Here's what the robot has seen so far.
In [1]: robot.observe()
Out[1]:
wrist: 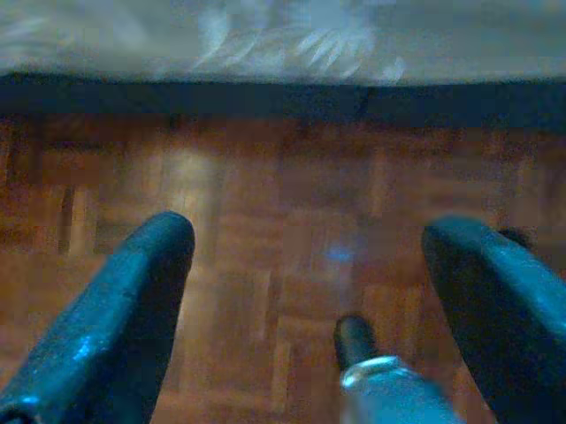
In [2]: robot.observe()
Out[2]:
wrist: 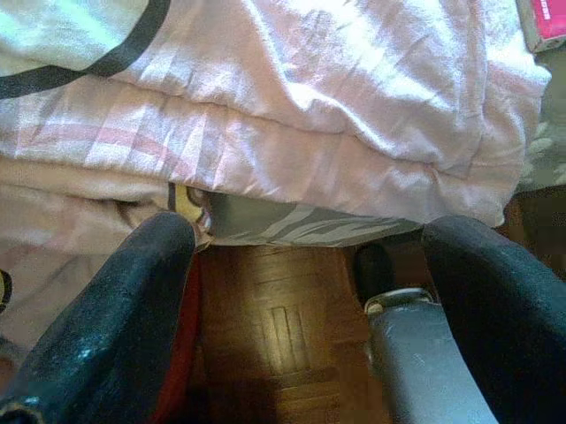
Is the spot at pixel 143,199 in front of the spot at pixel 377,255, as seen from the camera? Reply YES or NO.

YES

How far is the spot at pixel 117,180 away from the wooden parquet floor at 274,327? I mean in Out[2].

About 53.6 cm

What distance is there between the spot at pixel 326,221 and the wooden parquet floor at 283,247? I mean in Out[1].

About 9.2 cm

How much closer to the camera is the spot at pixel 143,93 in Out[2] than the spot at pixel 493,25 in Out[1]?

11.3 cm

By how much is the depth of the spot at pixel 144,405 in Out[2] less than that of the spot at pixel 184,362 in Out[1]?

58.7 cm

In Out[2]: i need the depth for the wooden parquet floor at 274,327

About 68.2 cm

